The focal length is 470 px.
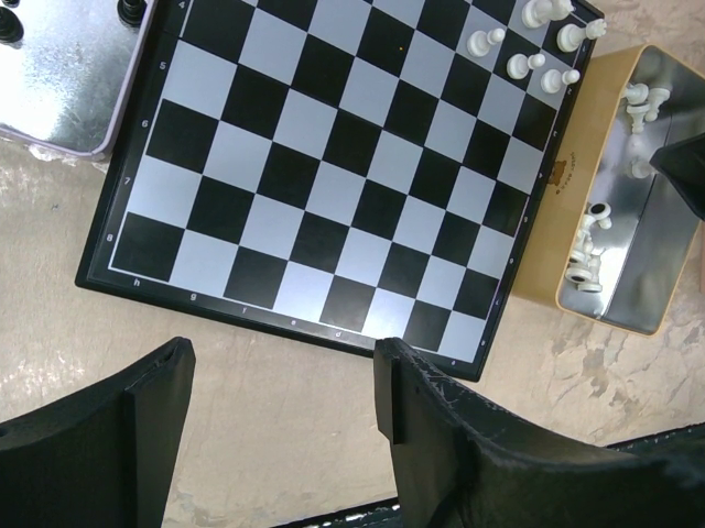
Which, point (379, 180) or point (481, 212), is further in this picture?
point (481, 212)

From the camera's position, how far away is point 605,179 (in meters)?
0.398

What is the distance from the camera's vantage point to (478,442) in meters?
0.071

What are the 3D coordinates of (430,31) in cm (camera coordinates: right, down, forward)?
(4.8, -14.5, 30.0)

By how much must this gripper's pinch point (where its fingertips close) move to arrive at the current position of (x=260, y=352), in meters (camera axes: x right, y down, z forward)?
(-0.040, 0.031, 0.156)

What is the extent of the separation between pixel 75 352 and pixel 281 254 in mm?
131

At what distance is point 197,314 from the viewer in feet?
0.877

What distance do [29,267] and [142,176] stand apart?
8.0 cm

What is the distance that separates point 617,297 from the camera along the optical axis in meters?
0.417

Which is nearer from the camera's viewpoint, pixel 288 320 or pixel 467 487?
pixel 467 487

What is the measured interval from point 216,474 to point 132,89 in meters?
0.241

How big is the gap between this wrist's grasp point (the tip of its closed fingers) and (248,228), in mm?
140

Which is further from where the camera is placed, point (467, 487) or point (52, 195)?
point (52, 195)

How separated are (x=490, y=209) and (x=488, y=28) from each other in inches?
4.68

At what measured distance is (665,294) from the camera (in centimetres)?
38.9

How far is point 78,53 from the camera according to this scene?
23.5cm

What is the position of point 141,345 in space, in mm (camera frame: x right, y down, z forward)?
(-126, 49, 272)

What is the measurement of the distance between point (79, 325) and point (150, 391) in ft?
0.625

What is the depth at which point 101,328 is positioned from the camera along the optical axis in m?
0.262

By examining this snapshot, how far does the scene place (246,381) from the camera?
302mm

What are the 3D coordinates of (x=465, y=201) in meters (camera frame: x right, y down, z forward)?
(0.076, -0.042, 0.330)

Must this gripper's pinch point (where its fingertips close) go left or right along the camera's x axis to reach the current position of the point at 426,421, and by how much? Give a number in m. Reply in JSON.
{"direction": "right", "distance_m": 0.035}

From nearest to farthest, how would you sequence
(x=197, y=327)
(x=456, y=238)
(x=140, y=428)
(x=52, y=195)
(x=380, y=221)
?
(x=140, y=428) → (x=52, y=195) → (x=197, y=327) → (x=380, y=221) → (x=456, y=238)

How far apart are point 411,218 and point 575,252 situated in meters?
0.146

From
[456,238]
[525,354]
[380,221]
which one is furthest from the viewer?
[525,354]

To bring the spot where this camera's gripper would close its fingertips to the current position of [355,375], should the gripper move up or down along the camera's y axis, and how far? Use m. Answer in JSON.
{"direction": "down", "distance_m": 0.052}

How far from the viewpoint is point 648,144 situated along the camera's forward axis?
41.1 centimetres
